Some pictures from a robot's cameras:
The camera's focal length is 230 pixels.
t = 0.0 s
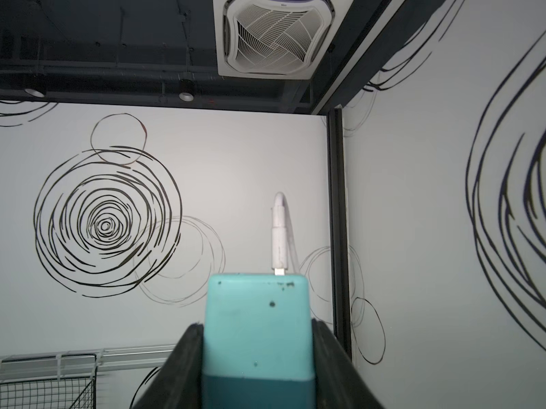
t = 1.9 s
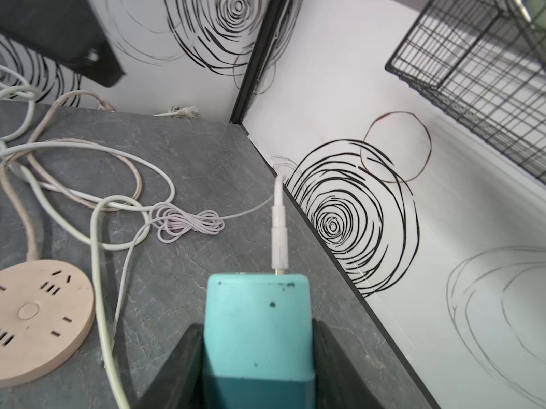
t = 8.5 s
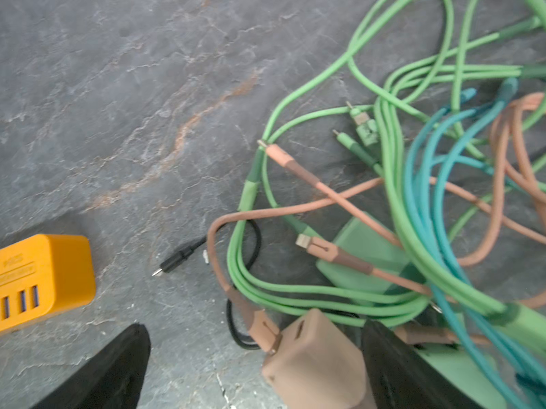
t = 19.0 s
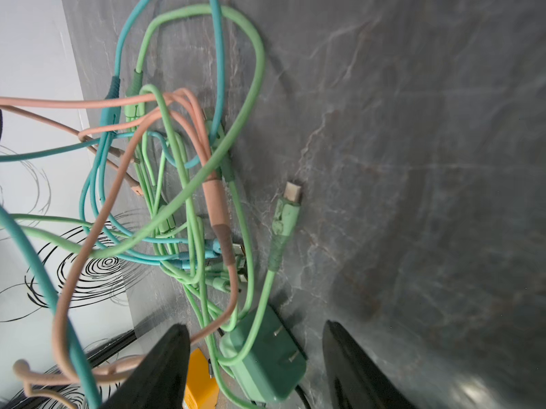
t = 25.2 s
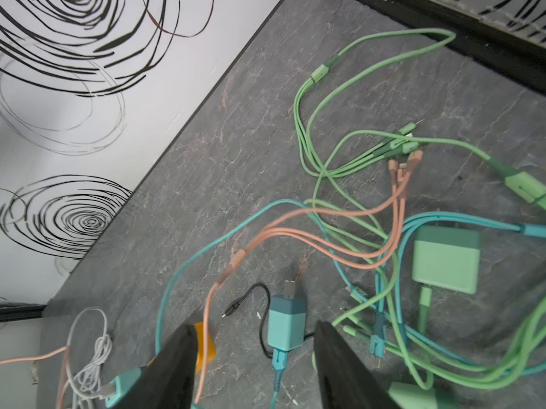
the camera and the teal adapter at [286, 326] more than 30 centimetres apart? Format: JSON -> {"value": false}
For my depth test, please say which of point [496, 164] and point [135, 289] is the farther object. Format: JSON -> {"value": "point [135, 289]"}
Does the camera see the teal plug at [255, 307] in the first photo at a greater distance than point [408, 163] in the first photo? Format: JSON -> {"value": false}
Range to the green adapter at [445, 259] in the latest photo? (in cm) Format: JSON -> {"value_cm": 19.4}
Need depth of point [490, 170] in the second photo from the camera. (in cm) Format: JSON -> {"value_cm": 34.6}
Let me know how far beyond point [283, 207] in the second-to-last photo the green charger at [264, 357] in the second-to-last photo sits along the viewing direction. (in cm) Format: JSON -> {"value_cm": 2.3}
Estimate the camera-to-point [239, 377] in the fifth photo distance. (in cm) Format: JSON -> {"value_cm": 29.0}
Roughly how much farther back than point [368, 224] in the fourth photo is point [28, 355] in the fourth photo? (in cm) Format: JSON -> {"value_cm": 52.1}
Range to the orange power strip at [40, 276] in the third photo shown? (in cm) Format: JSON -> {"value_cm": 13.3}
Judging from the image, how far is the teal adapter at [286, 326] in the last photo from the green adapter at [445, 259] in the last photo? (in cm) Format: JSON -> {"value_cm": 14.8}
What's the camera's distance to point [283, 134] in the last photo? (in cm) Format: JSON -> {"value_cm": 33.8}
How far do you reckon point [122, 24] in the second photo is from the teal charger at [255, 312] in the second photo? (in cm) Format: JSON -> {"value_cm": 58.6}
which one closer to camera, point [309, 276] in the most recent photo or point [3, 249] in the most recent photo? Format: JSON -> {"value": "point [309, 276] in the most recent photo"}
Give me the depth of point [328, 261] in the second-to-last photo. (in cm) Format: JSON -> {"value_cm": 10.0}
